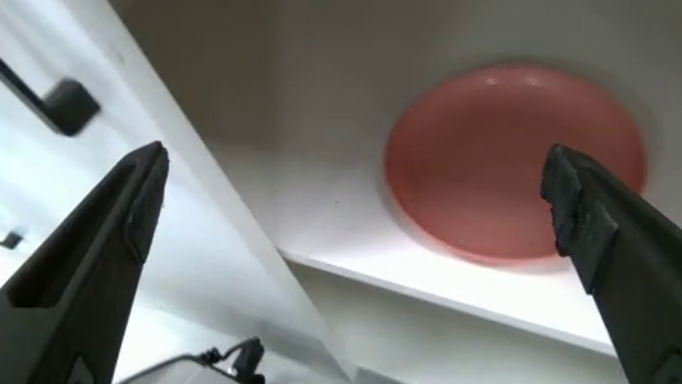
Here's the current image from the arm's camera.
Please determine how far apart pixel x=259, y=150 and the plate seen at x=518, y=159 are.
Approximately 8.0 inches
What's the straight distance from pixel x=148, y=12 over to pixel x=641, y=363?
Approximately 23.8 inches
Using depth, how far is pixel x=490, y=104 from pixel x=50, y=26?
Approximately 10.9 inches
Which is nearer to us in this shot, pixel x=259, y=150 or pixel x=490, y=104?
Pixel x=490, y=104
